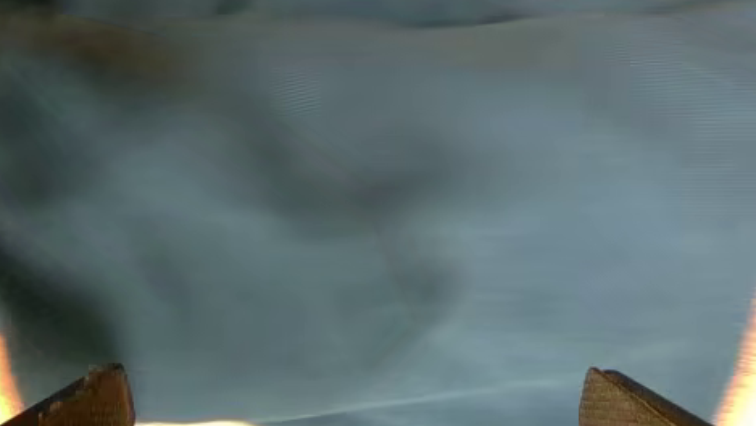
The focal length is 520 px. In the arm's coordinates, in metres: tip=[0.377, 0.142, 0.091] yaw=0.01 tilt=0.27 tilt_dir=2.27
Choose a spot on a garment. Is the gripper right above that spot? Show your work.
Garment: at (427, 207)
Where the gripper would land: (418, 235)
Offset right in the image ≈ 0.003 m
Offset up in the image ≈ 0.011 m
Image right, in the arm's axes = (cos(yaw), sin(yaw)) = (cos(0.01), sin(0.01)) = (1.000, 0.010)
Image up, in the arm's axes = (-sin(yaw), cos(yaw)) = (-0.010, 1.000)
Move = offset right × image right + offset up × image up = 0.003 × (1.000, 0.010) + 0.011 × (-0.010, 1.000) = (0.003, 0.011) m
Target = tip + move = (0.377, 0.142) + (0.003, 0.011) = (0.380, 0.153) m
Length of the move = √(0.003² + 0.011²) = 0.011 m
Lined up (within 0.02 m)? 0.011 < 0.02, so yes
